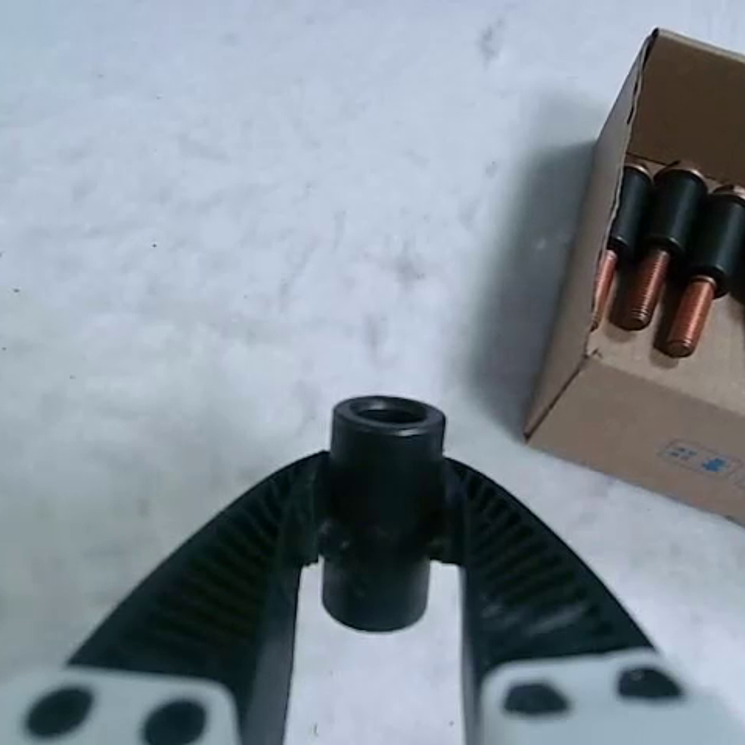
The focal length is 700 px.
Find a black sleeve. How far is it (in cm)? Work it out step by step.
Position in the image: (382, 497)
Endpoints: (389, 396), (389, 630)
Size in pixels = 630 - 396 = 234 px
Actual size ≈ 4.4 cm
Depth = focal length · actual size / size in pixels = 700 · 4.4 / 234 = 13.2 cm
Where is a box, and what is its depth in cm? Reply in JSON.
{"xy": [686, 427], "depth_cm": 17.8}
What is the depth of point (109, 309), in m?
0.217
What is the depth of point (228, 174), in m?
0.252
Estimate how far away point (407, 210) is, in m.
0.255
